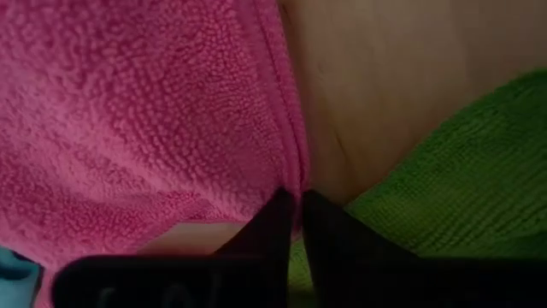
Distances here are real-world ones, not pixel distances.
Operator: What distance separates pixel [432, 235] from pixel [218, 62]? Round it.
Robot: 9 cm
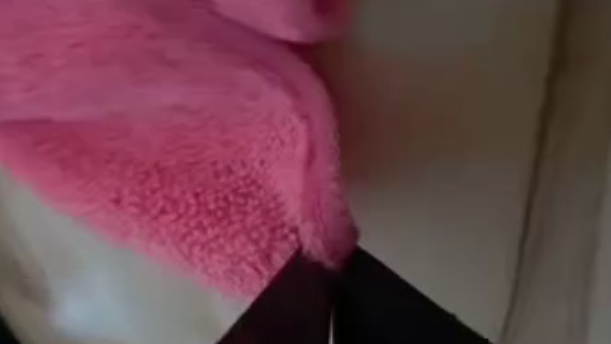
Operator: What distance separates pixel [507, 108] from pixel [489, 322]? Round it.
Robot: 5 cm
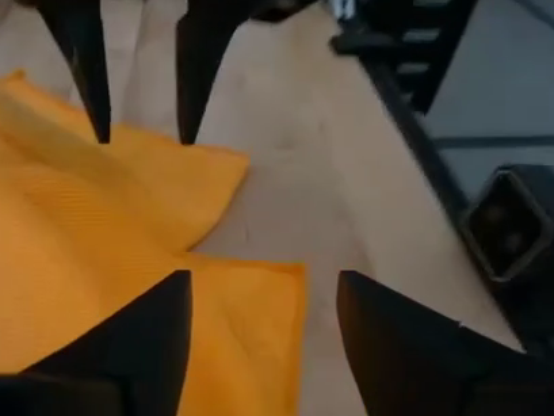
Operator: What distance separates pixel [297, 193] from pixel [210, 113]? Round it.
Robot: 10 cm
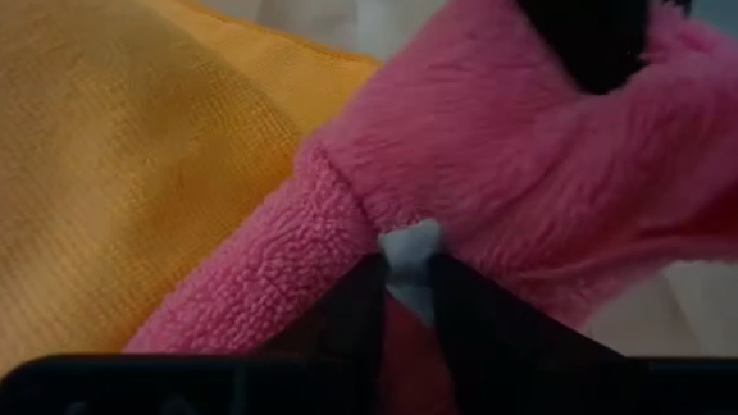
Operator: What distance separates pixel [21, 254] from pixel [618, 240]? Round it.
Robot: 13 cm
